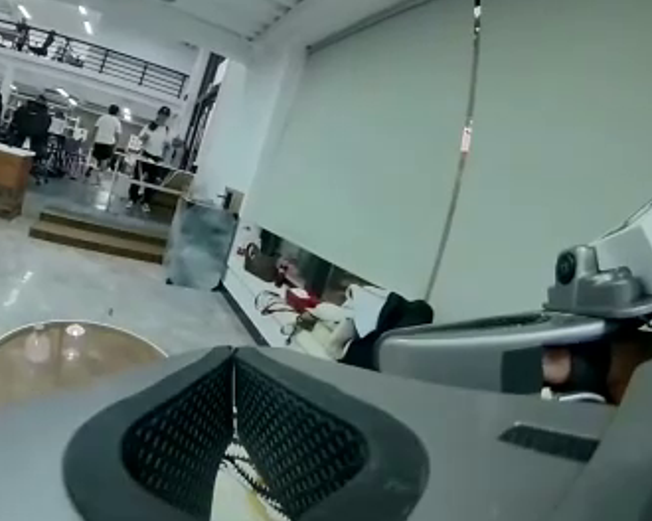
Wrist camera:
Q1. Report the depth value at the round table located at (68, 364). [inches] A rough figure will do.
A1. 29 in

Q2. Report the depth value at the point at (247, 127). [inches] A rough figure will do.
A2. 113 in

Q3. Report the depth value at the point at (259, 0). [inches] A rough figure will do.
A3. 85 in

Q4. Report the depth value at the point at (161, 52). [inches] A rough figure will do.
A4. 144 in

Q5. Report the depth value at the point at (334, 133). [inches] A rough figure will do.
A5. 84 in

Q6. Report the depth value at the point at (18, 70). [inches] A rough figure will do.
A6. 97 in

